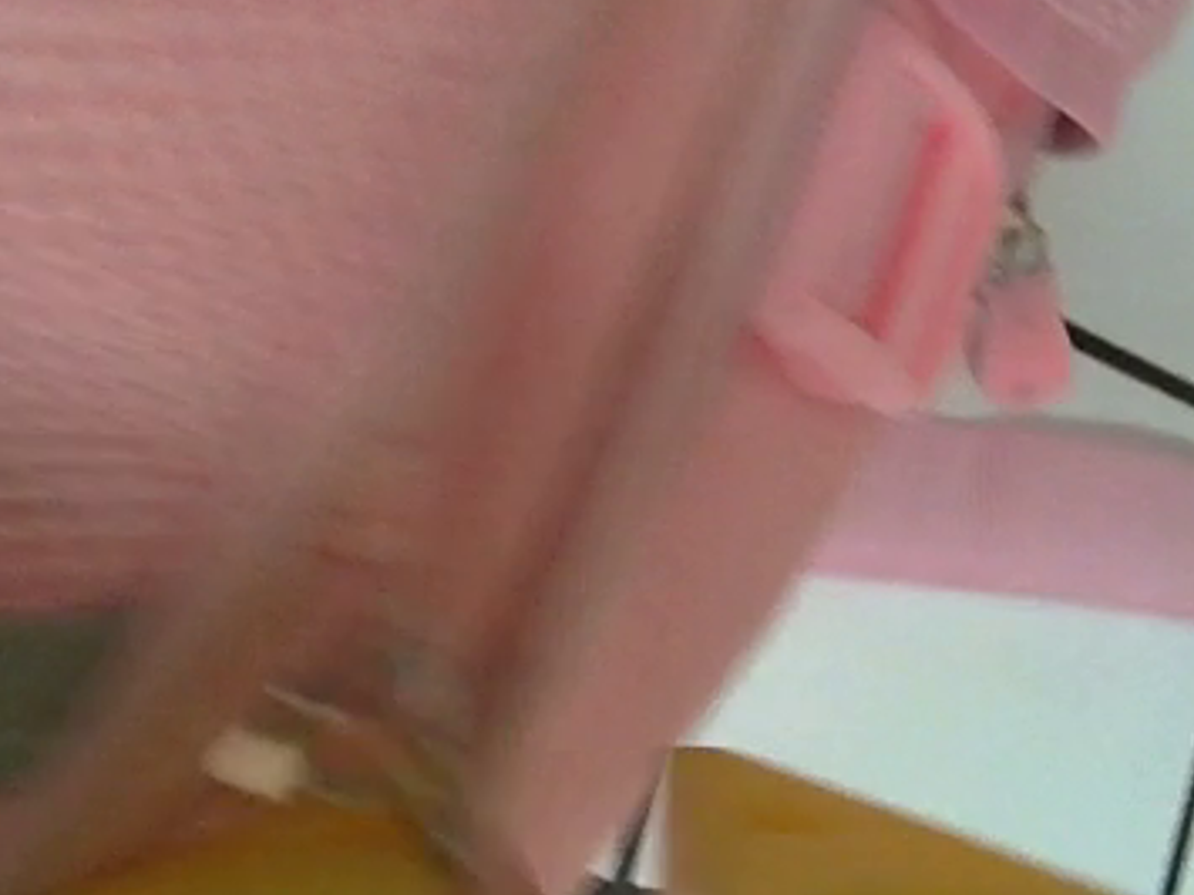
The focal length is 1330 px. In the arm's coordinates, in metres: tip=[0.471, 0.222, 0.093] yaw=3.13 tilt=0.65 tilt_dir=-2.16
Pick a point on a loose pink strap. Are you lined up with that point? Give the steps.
Loose pink strap: at (1071, 529)
Going straight down, the gripper lands at: (316, 657)
Gap right in the image ~ 0.122 m
Gap up in the image ~ 0.011 m
Image right, in the arm's axes = (cos(yaw), sin(yaw)) = (cos(3.13), sin(3.13)) = (-1.000, 0.012)
Image up, in the arm's axes = (-sin(yaw), cos(yaw)) = (-0.012, -1.000)
Move = gap right * image right + gap up * image up = 0.122 * (-1.000, 0.012) + 0.011 * (-0.012, -1.000) = (-0.122, -0.010) m
New position = tip + move = (0.471, 0.222) + (-0.122, -0.010) = (0.349, 0.212) m
Length of the move = sqrt((-0.122)**2 + (-0.010)**2) = 0.122 m
Lined up (within 0.02 m)? 0.122 >= 0.02, so no
